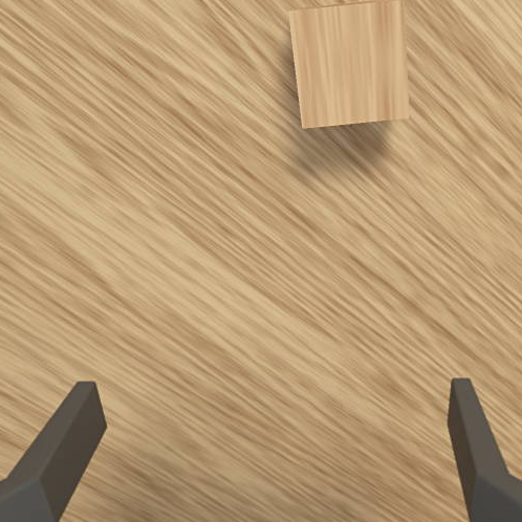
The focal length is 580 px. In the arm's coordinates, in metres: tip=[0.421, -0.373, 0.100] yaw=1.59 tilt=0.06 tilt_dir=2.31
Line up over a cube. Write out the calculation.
Cube: pixel (350, 62)
Spot straight below the gripper: (289, 245)
Offset right in the image ≈ 0.021 m
Offset up in the image ≈ 0.069 m
Image right, in the arm's axes = (cos(yaw), sin(yaw)) = (cos(1.59), sin(1.59)) = (-0.019, 1.000)
Image up, in the arm's axes = (-sin(yaw), cos(yaw)) = (-1.000, -0.019)
Move = offset right × image right + offset up × image up = 0.021 × (-0.019, 1.000) + 0.069 × (-1.000, -0.019) = (-0.069, 0.020) m
Goal = tip + move = (0.421, -0.373) + (-0.069, 0.020) = (0.352, -0.353) m
Distance to move = √((-0.069)² + 0.020²) = 0.072 m
Lined up already (within 0.02 m)? 0.072 ≥ 0.02, so no
